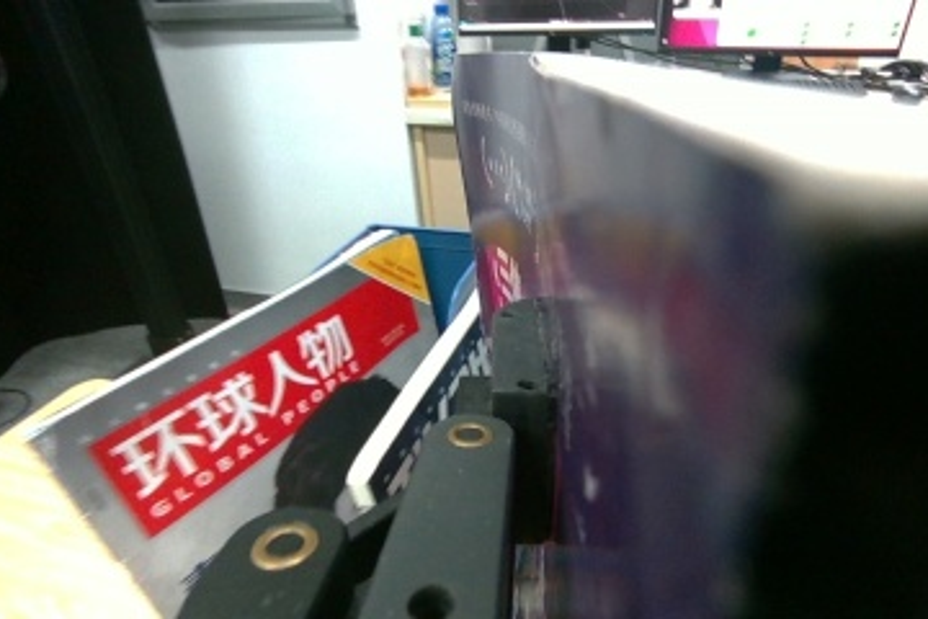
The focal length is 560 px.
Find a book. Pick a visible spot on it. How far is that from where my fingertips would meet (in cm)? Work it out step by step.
Where the fingertips would meet: pixel (552, 351), depth ≈ 11.2 cm
Book: pixel (186, 452), depth ≈ 24.4 cm
Forward = object depth − fingertip depth = 24.4 − 11.2 = 13.2 cm
Right of the fingertips ≈ -15.0 cm
Down from the fingertips ≈ 5.4 cm
Distance = √(forward² + right² + down²) = √(13.2² + (-15.0)² + 5.4²) = 20.7 cm
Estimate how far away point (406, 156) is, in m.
1.540
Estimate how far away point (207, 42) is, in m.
1.498
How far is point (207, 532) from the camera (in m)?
0.251
